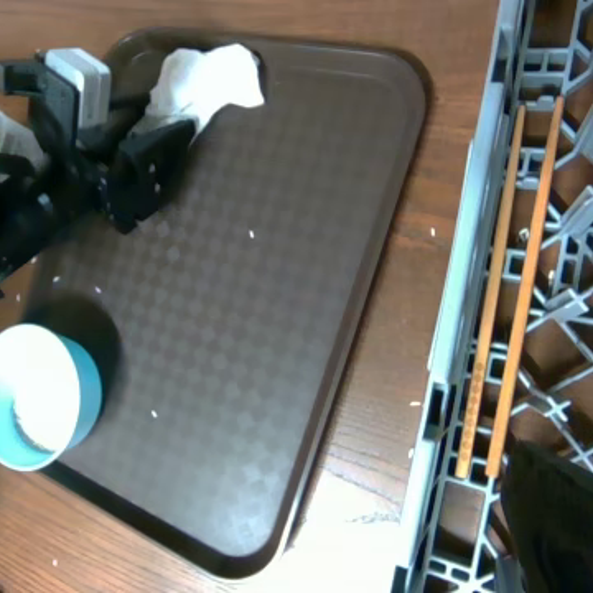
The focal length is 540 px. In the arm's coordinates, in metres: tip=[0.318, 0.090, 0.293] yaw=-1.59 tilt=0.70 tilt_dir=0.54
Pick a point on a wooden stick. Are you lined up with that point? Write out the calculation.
Wooden stick: pixel (494, 460)
Going straight down, the gripper lands at: (410, 404)
Error right in the picture ≈ 0.043 m
Error up in the picture ≈ 0.007 m, after correcting for the viewing angle (in raw pixels, the point is below the landing spot)
Picture right, in the arm's axes = (cos(yaw), sin(yaw)) = (cos(-1.59), sin(-1.59)) = (-0.019, -1.000)
Picture up, in the arm's axes = (-sin(yaw), cos(yaw)) = (1.000, -0.019)
Move = error right × picture right + error up × picture up = 0.043 × (-0.019, -1.000) + 0.007 × (1.000, -0.019) = (0.006, -0.043) m
New position = tip + move = (0.318, 0.090) + (0.006, -0.043) = (0.324, 0.047) m
Length of the move = √(0.006² + (-0.043)²) = 0.043 m
Lined up (within 0.02 m)? 0.043 ≥ 0.02, so no
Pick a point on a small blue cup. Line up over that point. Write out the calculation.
Small blue cup: pixel (33, 364)
Going straight down, the gripper lands at: (410, 404)
Error right in the picture ≈ -0.320 m
Error up in the picture ≈ 0.026 m
Picture right, in the arm's axes = (cos(yaw), sin(yaw)) = (cos(-1.59), sin(-1.59)) = (-0.019, -1.000)
Picture up, in the arm's axes = (-sin(yaw), cos(yaw)) = (1.000, -0.019)
Move = error right × picture right + error up × picture up = -0.320 × (-0.019, -1.000) + 0.026 × (1.000, -0.019) = (0.032, 0.320) m
New position = tip + move = (0.318, 0.090) + (0.032, 0.320) = (0.350, 0.410) m
Length of the move = √(0.032² + 0.320²) = 0.322 m
Lined up before moving (within 0.02 m)? 0.322 ≥ 0.02, so no
